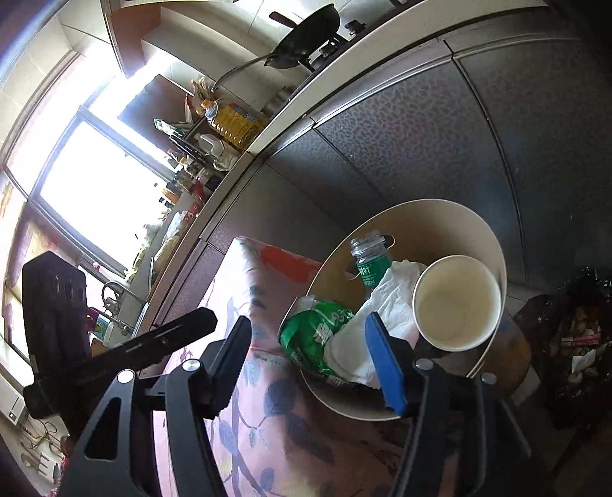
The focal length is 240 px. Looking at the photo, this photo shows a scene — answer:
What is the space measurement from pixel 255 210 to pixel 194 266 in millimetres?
306

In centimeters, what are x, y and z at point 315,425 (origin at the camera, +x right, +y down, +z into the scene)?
(0.6, 12.3, 14.6)

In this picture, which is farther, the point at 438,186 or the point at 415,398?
the point at 438,186

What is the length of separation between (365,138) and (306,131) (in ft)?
0.54

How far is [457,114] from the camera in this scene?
247 millimetres

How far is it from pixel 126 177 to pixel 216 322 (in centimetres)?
152.4

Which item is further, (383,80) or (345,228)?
(345,228)

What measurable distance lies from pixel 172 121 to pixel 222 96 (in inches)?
12.98

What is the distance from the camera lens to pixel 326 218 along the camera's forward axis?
38.99 inches

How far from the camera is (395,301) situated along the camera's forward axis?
203mm

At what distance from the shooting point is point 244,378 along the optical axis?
201 millimetres

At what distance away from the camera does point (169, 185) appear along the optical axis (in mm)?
1141

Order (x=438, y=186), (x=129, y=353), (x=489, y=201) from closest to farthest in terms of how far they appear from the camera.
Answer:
(x=129, y=353), (x=489, y=201), (x=438, y=186)

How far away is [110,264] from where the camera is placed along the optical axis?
1103 mm

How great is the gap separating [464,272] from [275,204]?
2.649 ft

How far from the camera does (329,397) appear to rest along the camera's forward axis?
0.17 meters

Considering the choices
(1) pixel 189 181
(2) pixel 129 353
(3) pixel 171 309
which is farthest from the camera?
(1) pixel 189 181

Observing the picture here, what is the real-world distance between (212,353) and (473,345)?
15.3cm

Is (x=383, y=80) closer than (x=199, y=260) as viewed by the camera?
Yes

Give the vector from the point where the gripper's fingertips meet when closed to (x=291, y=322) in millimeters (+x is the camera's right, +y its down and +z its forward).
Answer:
(-16, 18, 78)

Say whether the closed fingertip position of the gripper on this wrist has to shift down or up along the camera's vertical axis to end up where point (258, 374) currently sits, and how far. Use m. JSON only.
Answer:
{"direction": "down", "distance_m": 0.062}

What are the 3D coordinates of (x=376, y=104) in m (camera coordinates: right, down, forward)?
(0.121, -0.276, 0.330)

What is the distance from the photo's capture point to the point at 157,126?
934 mm

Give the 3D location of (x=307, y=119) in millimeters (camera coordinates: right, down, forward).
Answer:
(0, -333, 475)

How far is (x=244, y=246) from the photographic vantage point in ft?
1.54

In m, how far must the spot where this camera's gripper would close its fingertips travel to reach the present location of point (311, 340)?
0.07

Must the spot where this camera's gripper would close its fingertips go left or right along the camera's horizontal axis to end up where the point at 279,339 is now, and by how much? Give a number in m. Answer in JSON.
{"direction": "left", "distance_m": 0.028}
